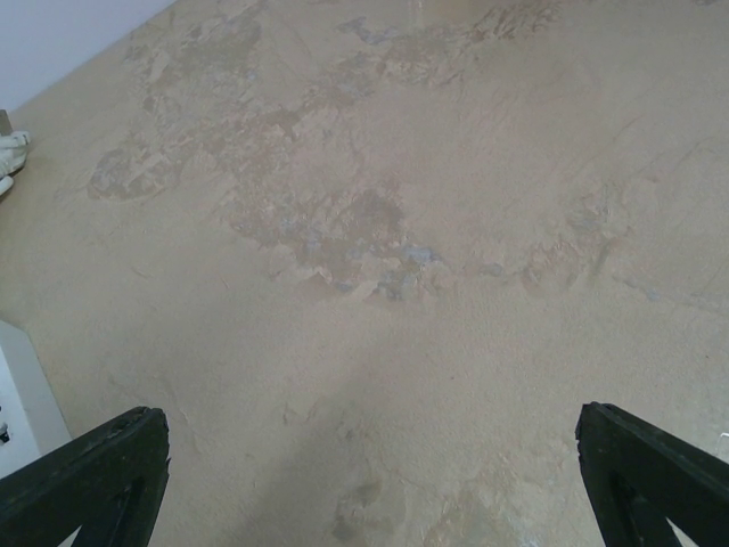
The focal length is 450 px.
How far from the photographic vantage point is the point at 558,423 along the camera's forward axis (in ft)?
0.719

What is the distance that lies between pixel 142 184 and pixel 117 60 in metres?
0.199

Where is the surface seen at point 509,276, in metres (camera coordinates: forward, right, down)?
(0.266, 0.086, 0.001)

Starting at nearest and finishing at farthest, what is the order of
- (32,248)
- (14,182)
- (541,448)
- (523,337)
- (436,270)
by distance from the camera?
(541,448), (523,337), (436,270), (32,248), (14,182)

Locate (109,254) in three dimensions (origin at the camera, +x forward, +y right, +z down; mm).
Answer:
(316, -183, -15)

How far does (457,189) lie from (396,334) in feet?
0.377

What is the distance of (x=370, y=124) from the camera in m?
0.353

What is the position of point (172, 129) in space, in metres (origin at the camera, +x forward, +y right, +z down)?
(0.383, -0.168, -0.126)

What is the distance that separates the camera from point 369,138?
34.5cm

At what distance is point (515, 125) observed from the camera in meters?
0.332

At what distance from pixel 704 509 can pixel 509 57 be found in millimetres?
391

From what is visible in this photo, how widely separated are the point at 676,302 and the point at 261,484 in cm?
24.3

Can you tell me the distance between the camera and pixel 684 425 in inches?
8.33

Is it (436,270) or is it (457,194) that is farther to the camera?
(457,194)

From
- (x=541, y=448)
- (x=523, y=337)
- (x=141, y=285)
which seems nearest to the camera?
(x=541, y=448)

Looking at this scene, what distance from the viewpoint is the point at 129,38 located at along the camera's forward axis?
478mm

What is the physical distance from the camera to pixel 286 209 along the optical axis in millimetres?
317

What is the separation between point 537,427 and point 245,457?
0.489ft

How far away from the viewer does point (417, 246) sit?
28.6 centimetres

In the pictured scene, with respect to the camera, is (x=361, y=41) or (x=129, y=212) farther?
(x=361, y=41)

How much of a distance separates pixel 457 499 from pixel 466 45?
365 mm

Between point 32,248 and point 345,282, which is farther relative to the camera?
point 32,248

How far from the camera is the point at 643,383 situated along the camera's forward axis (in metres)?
0.224
